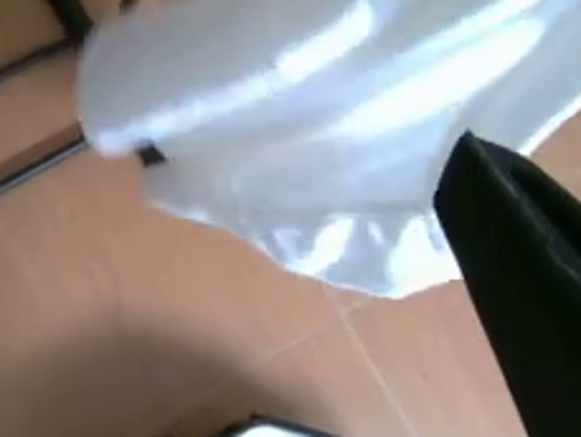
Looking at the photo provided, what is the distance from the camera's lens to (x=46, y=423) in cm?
124.7

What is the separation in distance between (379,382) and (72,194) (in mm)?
580

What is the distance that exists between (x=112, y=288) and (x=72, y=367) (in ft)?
0.47

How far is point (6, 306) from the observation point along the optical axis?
1.27 meters

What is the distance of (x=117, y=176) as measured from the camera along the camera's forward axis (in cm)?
135.8

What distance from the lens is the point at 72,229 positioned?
52.29 inches

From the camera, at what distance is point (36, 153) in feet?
4.37

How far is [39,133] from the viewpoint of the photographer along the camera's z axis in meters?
1.34

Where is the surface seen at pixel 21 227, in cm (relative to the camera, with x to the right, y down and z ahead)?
(-43.6, 1.4, 130.5)

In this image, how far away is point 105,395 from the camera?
4.205ft

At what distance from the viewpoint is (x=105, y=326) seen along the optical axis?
4.292ft

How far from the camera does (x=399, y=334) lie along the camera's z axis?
143.7cm

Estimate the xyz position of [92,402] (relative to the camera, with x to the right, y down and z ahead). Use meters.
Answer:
(-0.307, 0.289, 1.273)

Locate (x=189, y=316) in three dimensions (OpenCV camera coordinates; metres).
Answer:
(-0.165, 0.157, 1.348)
